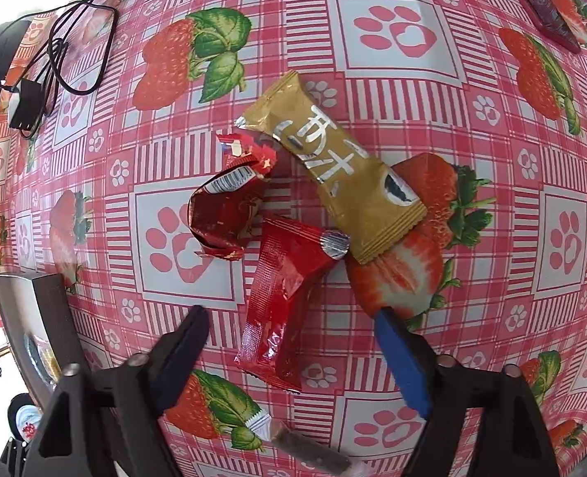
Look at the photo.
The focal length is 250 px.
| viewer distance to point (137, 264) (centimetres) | 13.9 |
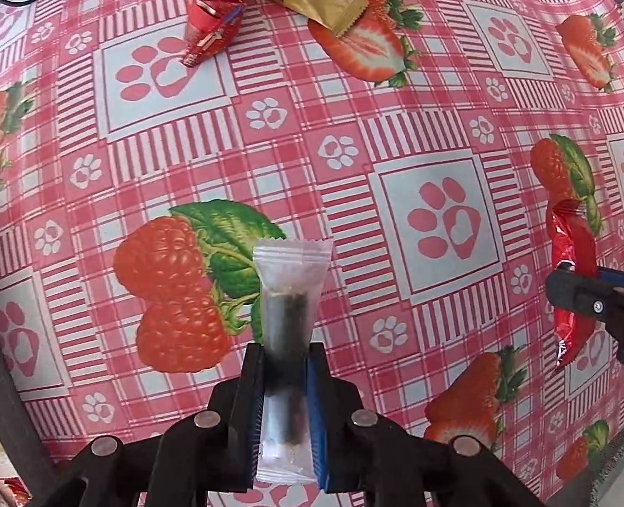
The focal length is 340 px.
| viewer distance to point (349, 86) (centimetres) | 16.8 |
